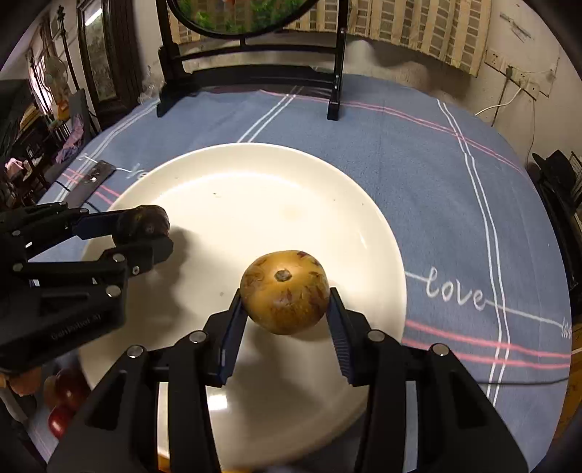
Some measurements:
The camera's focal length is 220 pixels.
The camera sees the tan fruit located at (286, 291) at a depth of 3.8 in.
Between the surface at (469, 312) and the surface at (335, 424), the one more in the foreground is the surface at (335, 424).
The z-distance from the camera to the surface at (431, 324) is 5.2 in.
The camera's distance to the surface at (467, 155) comes out to 9.3 in.
Going straight from the tan fruit located at (286, 291) to the surface at (467, 155) covers 13.2 in.
The surface at (470, 174) is at a depth of 8.4 in.
The z-distance from the camera to the surface at (431, 199) is 7.7 in.
